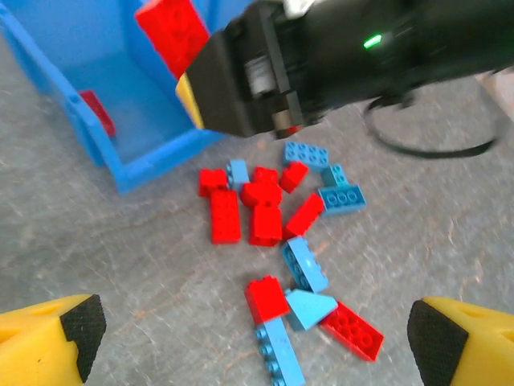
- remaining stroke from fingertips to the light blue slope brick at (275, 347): 142 millimetres
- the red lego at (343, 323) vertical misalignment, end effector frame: 208 millimetres down
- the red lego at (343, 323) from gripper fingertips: 293 millimetres
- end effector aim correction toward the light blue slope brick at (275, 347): 19 millimetres right, then 197 millimetres down
